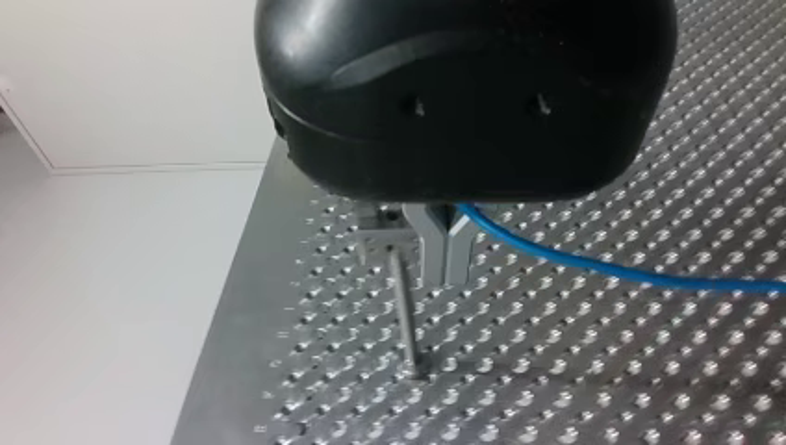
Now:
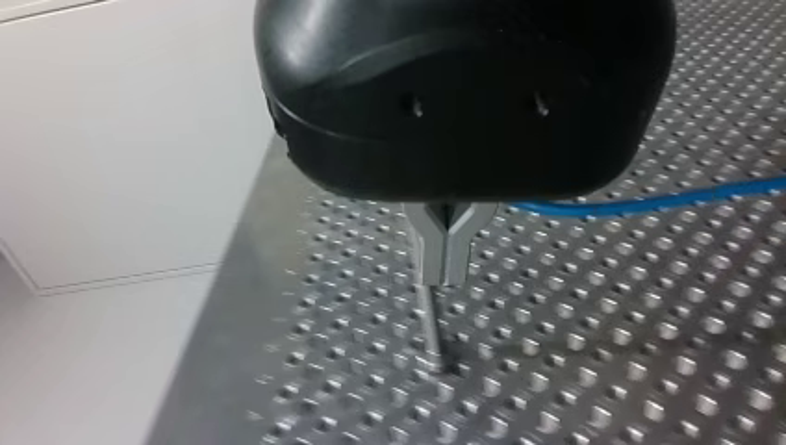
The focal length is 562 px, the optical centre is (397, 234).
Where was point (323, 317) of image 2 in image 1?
[323, 312]
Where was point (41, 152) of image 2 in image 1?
[55, 38]
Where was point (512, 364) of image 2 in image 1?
[471, 378]
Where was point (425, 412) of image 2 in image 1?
[398, 410]
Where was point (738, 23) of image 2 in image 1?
[748, 33]
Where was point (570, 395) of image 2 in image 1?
[510, 412]
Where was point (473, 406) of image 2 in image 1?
[436, 411]
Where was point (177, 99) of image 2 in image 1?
out of view
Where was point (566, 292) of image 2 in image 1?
[525, 317]
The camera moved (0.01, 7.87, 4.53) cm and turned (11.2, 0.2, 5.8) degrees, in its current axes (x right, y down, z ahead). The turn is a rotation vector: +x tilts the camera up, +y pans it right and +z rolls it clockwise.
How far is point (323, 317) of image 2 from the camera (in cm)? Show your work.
Match in image 1: (323, 312)
Lens distortion: small
With the camera's turn undone = (323, 312) rotated by (-11.2, -0.2, -5.8) degrees = (332, 436)
Disparity in y = 436 - 317 = 119 px
Pixels from centre = 436 - 234 = 202 px
Depth = (focal length · move down - pixels from centre · move ahead) / disparity = (562 · 7.87 - 202 · 4.53) / 119 = (4422.94 - 915.06) / 119 = 3507.88 / 119 = 29.5 cm
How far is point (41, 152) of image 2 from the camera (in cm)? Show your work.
Match in image 1: (55, 38)
Lens distortion: small
With the camera's turn undone = (55, 38) rotated by (-11.2, -0.2, -5.8) degrees = (54, 188)
Disparity in y = 188 - 152 = 36 px
Pixels from centre = 188 - 234 = -46 px
Depth = (focal length · move down - pixels from centre · move ahead) / disparity = (562 · 7.87 - (-46) · 4.53) / 36 = (4422.94 - (-208.38)) / 36 = 4631.32 / 36 = 128.6 cm
